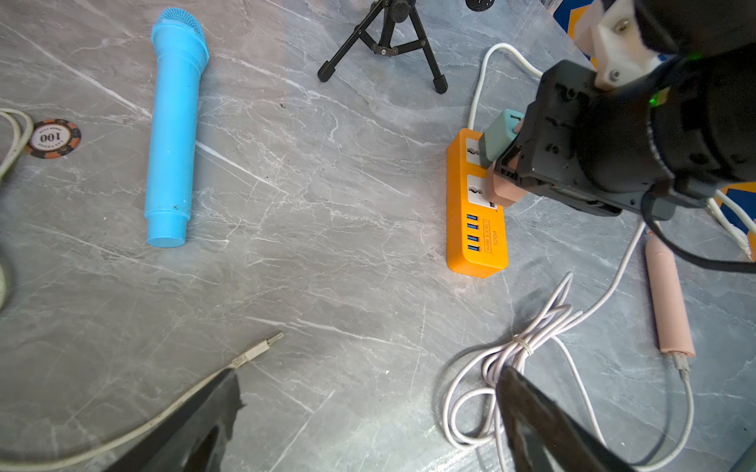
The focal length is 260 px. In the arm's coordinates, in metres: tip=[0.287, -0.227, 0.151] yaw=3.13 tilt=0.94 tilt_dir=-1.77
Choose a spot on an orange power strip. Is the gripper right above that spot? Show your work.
Orange power strip: at (476, 236)
Going straight down, the gripper lands at: (330, 373)
Offset right in the picture ≈ 0.135 m
Offset up in the picture ≈ 0.112 m
Picture right, in the arm's axes = (cos(yaw), sin(yaw)) = (cos(3.13), sin(3.13)) = (-1.000, 0.012)
Picture up, in the arm's axes = (-sin(yaw), cos(yaw)) = (-0.012, -1.000)
Move = offset right × picture right + offset up × picture up = 0.135 × (-1.000, 0.012) + 0.112 × (-0.012, -1.000) = (-0.136, -0.110) m
Target = tip + move = (0.287, -0.227) + (-0.136, -0.110) = (0.151, -0.337) m
Distance to move = √((-0.136)² + (-0.110)²) = 0.175 m
Lined up (within 0.02 m)? 0.175 ≥ 0.02, so no
